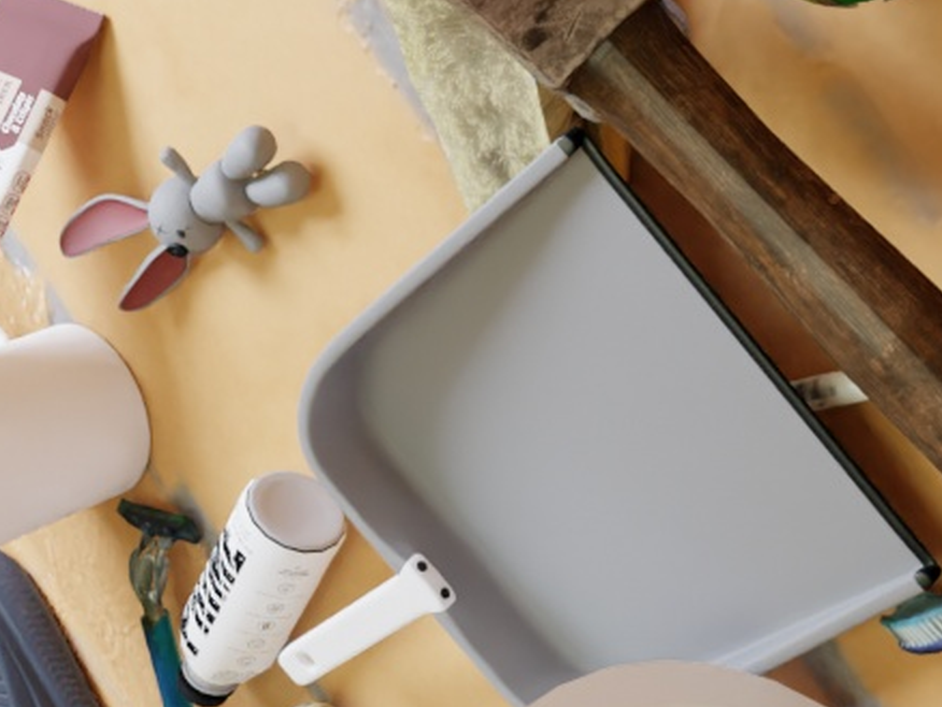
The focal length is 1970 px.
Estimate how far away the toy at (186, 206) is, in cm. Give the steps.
Opposite edges: (62, 254), (276, 145)
Physical size ~ 8.6 cm
Size in the image = sqrt((276 - 62)**2 + (254 - 145)**2) = 240 px
Distance from the camera = focal length * physical size / size in the image = 1970 * 8.6 / 240 = 70.6 cm
